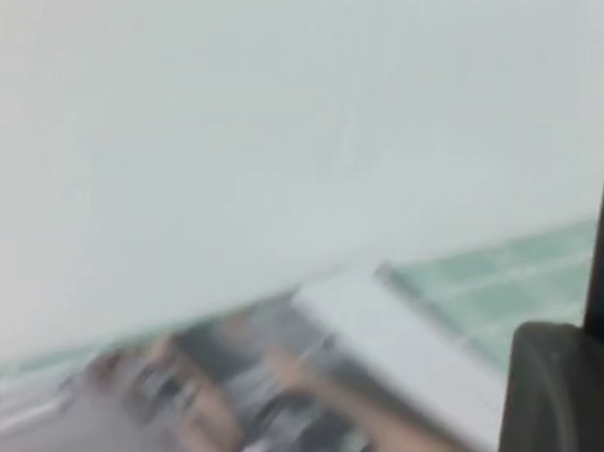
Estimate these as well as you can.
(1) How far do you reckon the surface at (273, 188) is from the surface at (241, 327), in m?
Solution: 0.085 metres
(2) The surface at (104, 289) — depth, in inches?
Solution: 23.1 inches
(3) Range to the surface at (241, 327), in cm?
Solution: 60.2 centimetres
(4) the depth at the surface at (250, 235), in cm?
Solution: 61.0 centimetres
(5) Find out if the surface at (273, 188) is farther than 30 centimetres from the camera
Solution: Yes
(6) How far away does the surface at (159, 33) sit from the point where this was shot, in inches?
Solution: 20.4 inches
